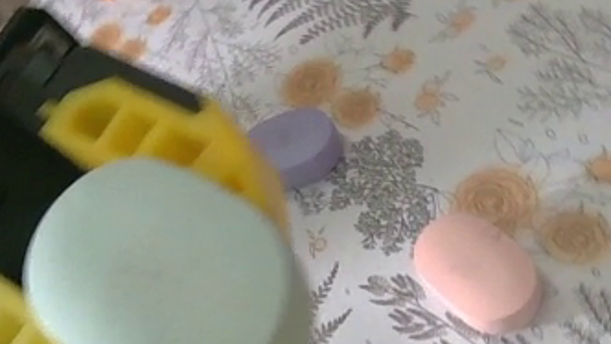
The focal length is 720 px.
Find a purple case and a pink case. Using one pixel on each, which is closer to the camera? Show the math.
Purple case: at (295, 146), depth ≈ 40.3 cm
Pink case: at (475, 271), depth ≈ 31.3 cm
Comparison: 31.3 < 40.3
Closer to the camera: pink case
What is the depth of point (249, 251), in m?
0.126
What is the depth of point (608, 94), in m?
0.357
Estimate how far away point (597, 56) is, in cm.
37.2
